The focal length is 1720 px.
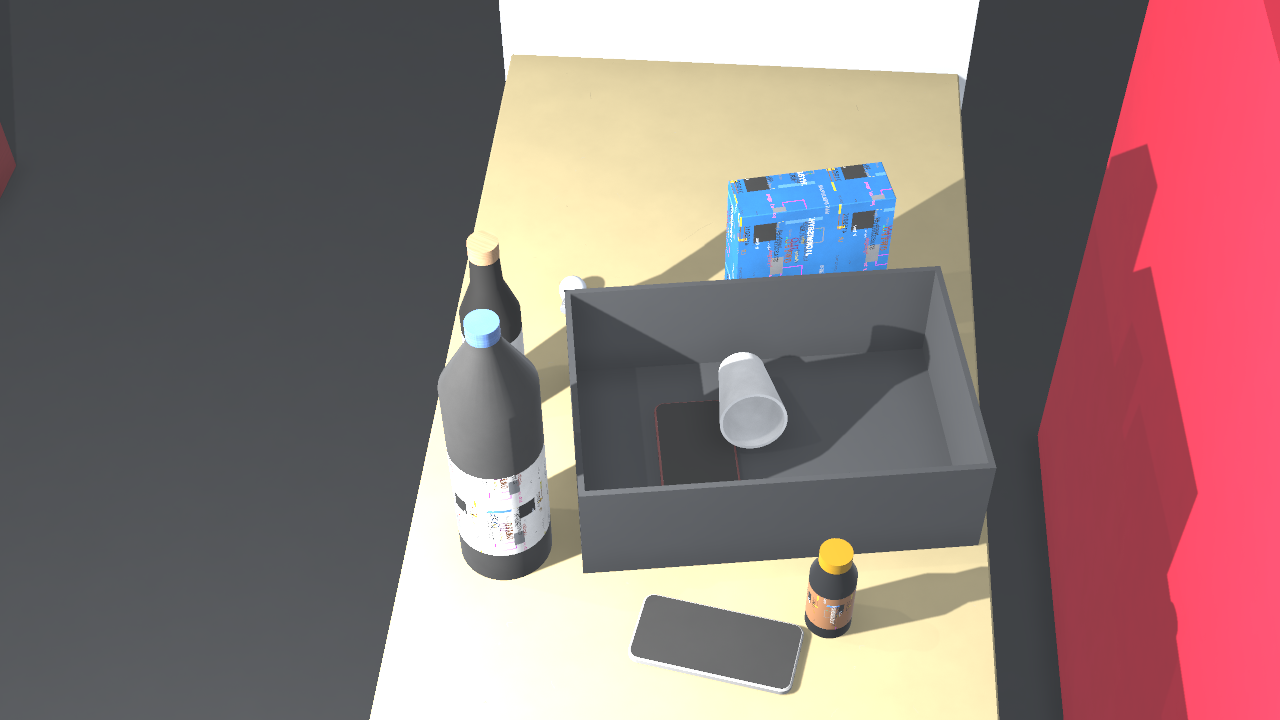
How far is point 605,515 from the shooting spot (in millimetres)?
1565

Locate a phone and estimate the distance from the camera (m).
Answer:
(716, 644), 1.566 m

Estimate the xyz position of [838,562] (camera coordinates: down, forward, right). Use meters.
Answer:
(0.178, 1.507, 0.174)

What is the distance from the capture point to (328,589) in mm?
2472

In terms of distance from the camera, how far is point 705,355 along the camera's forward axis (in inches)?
70.66

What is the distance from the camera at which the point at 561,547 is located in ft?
5.415

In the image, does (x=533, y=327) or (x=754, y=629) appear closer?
(x=754, y=629)

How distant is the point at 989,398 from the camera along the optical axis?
8.862 ft

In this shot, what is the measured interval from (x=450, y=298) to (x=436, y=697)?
138.4 cm

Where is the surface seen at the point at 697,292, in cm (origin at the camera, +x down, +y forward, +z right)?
(-6.8, 172.3, 5.8)

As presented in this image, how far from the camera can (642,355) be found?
1787mm

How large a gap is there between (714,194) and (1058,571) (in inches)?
32.50

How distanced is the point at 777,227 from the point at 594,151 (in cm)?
41.9

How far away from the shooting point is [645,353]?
1.785 metres

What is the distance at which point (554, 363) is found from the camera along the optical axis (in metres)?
1.809

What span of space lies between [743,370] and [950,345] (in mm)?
205

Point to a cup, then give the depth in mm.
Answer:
[750,412], 1748 mm

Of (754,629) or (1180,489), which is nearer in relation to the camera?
(754,629)
